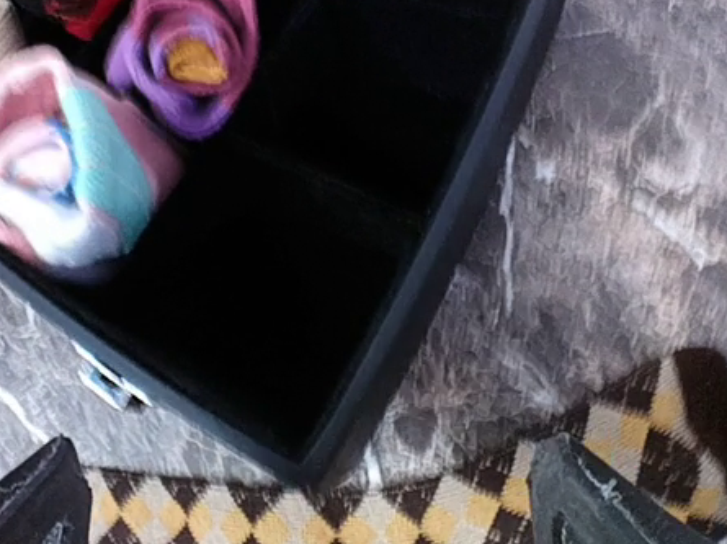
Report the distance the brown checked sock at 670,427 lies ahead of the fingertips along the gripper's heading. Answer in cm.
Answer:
5.0
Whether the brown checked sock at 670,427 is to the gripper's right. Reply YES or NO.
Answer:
YES
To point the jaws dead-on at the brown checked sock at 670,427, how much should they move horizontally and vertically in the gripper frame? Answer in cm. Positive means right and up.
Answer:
[13.4, -6.2]
